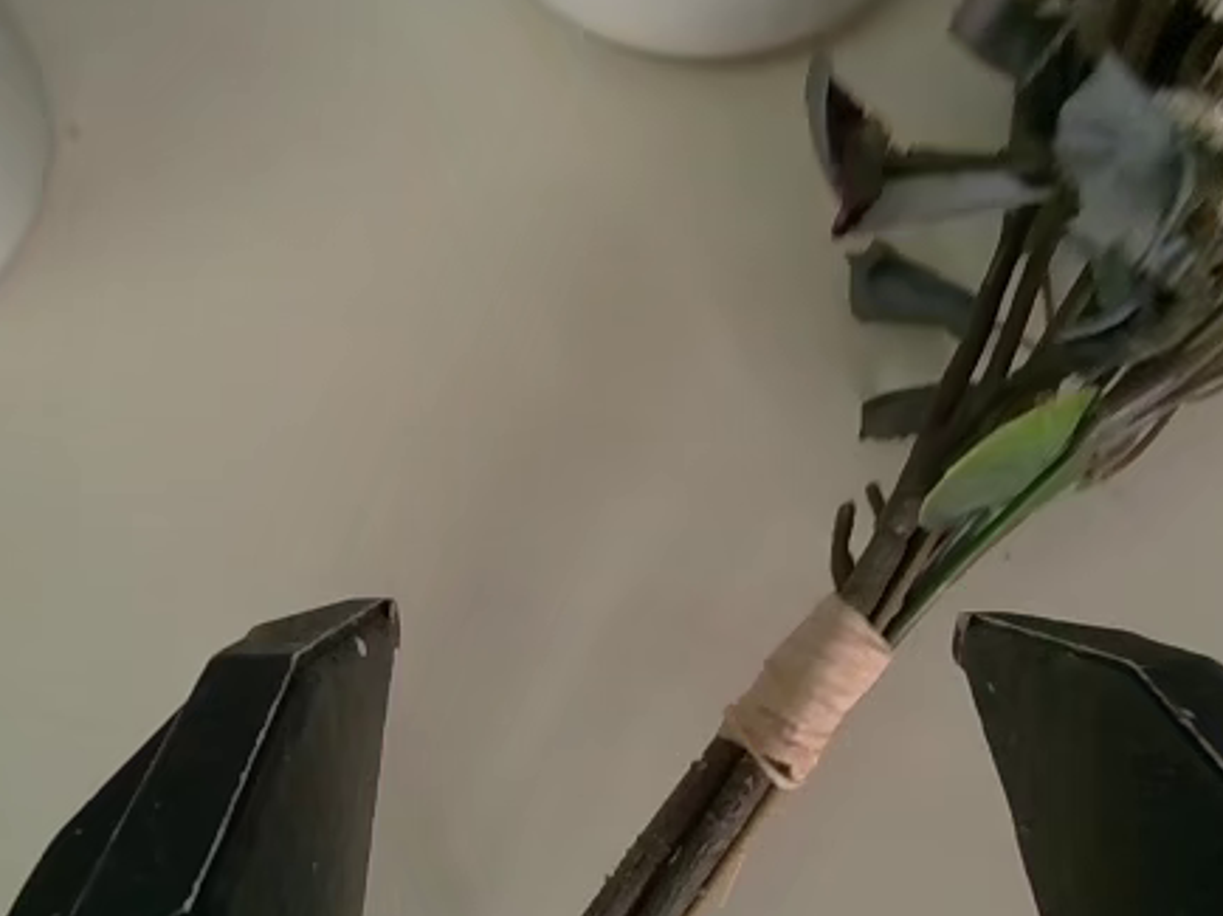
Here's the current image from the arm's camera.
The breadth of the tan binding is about 1.2 centimeters.
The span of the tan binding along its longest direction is 2.3 centimeters.
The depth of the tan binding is 14.0 centimeters.
